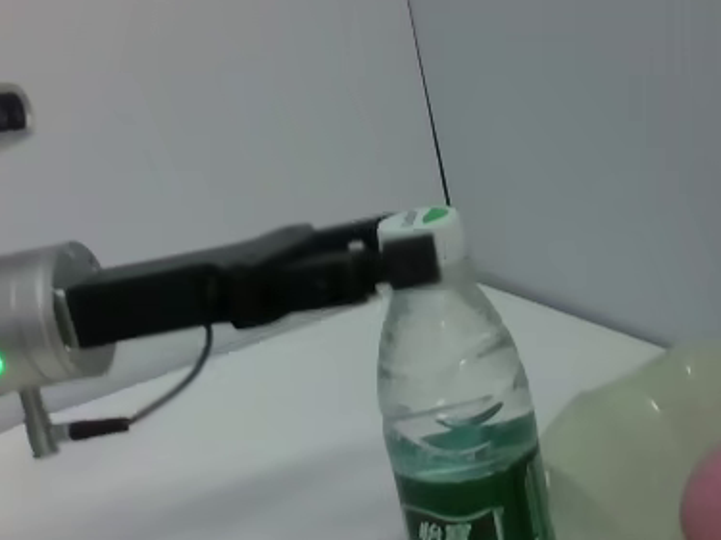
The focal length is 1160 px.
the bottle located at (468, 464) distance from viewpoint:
43.0 cm
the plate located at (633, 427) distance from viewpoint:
53.7 cm
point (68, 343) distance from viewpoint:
46.2 cm
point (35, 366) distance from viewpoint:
46.3 cm
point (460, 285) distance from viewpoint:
43.2 cm
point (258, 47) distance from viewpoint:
85.5 cm
